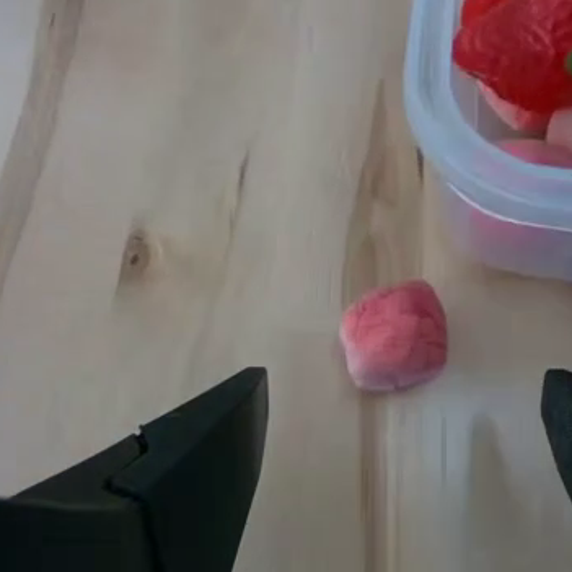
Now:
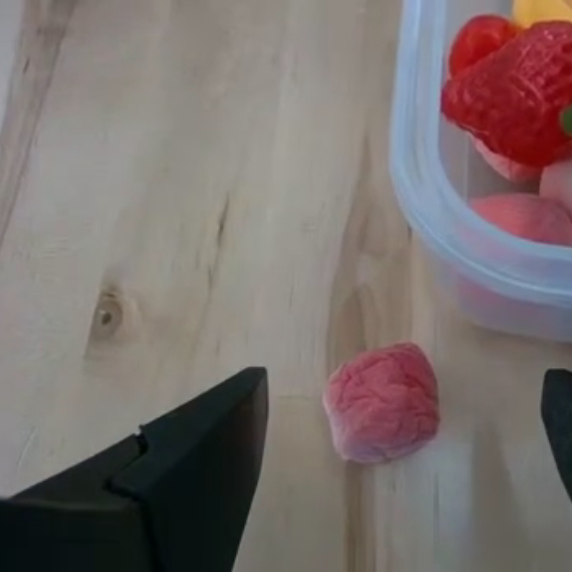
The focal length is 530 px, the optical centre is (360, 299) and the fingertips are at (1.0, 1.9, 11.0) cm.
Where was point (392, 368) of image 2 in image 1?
[404, 300]
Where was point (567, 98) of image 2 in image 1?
out of view
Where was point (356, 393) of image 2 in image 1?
[370, 323]
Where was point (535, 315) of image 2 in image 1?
[541, 254]
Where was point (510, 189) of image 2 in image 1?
[518, 136]
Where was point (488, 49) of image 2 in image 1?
[498, 1]
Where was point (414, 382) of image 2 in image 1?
[424, 313]
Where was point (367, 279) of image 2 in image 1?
[380, 225]
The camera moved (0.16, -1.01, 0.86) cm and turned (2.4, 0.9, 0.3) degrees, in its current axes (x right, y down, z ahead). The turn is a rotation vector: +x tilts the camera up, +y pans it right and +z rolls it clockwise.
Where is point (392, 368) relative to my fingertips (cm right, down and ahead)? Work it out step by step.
Same point in image 1: (404, 300)
Lens distortion: small
Without the rotation = (404, 300) rotated by (-2.4, -0.9, -0.3) degrees = (396, 322)
Shift in y = 322 - 368 = -46 px
Pixels from centre = 322 - 299 = 23 px
Depth = (focal length * move down - pixels from centre * move ahead) / shift = (530 * (-1.01) - 23 * 0.86) / (-46) = (-535.3 - 19.78) / (-46) = -555.08 / (-46) = 12.1 cm
Right of the camera = (x - centre x) * depth / focal length = (392 - 360) * 12.1 / 530 = 0.7 cm
Down from the camera = (y - centre y) * depth / focal length = (368 - 299) * 12.1 / 530 = 1.6 cm
From the fingertips = (right, down, depth) - fingertips = (0.7, 1.6, 12.1) - (1.0, 1.9, 11.0) = (-0.3, -0.3, 1.1) cm
Between the fingers? maybe
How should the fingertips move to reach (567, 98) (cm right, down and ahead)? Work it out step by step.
Same point in image 1: out of view, so can't triangulate
Depth by eye: about 11.3 cm
Right of the camera = (x - centre x) * depth / focal length = (567 - 360) * 11.3 / 530 = 4.4 cm
Down from the camera = (y - centre y) * depth / focal length = (98 - 299) * 11.3 / 530 = -4.3 cm
From the fingertips = (right, down, depth) - fingertips = (4.4, -4.3, 11.3) - (1.0, 1.9, 11.0) = (3.4, -6.2, 0.3) cm
Between the fingers? no
